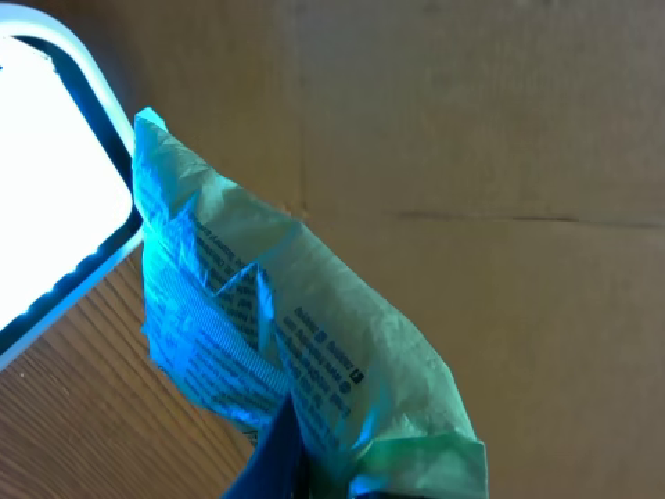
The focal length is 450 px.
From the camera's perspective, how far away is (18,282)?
0.138 meters

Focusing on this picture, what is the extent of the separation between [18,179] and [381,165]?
150mm

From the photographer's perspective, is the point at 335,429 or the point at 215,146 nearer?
the point at 335,429

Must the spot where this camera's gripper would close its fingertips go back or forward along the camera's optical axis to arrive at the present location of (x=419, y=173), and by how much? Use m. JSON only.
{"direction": "forward", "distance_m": 0.126}

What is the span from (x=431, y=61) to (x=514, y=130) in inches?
1.87

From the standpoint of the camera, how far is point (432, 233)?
24.2 cm

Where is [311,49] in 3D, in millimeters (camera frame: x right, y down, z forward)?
(-9, -86, 193)

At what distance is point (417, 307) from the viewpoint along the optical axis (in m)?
0.281

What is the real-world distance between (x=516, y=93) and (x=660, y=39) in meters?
0.050

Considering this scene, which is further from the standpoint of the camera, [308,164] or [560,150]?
[308,164]

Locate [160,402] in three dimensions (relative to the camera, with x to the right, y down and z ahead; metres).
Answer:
(-0.122, 0.109, 0.318)

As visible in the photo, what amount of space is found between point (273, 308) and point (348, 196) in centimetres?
16.5

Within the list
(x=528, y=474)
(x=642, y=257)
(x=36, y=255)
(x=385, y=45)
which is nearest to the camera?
(x=36, y=255)

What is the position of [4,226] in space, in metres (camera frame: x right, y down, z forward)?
(-0.096, -0.007, 0.130)

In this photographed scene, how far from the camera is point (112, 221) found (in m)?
0.159

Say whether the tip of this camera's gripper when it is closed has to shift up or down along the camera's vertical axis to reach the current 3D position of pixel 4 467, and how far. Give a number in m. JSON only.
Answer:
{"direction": "down", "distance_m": 0.068}

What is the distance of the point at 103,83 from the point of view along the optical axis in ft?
0.463

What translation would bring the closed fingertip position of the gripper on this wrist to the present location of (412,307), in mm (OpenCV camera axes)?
(50, 1, 187)

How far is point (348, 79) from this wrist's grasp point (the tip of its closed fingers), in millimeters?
150

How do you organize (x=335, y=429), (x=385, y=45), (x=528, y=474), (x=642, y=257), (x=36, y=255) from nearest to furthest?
(x=335, y=429) < (x=36, y=255) < (x=385, y=45) < (x=642, y=257) < (x=528, y=474)

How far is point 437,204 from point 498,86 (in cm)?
6.5

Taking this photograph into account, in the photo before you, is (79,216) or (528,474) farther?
(528,474)

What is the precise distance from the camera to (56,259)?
5.74 inches

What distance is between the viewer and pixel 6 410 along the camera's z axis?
0.209 m

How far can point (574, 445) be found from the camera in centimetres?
32.9

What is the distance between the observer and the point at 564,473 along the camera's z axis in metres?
0.353

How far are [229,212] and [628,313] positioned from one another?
23.9 cm
